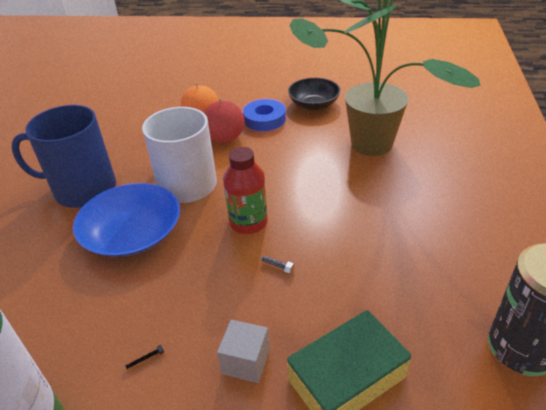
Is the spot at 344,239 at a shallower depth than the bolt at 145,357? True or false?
false
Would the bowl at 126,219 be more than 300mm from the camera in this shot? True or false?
true
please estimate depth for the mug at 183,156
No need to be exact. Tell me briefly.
661mm from the camera.
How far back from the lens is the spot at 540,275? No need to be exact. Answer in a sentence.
It's about 431mm away.
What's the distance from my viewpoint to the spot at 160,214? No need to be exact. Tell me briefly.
About 685mm.
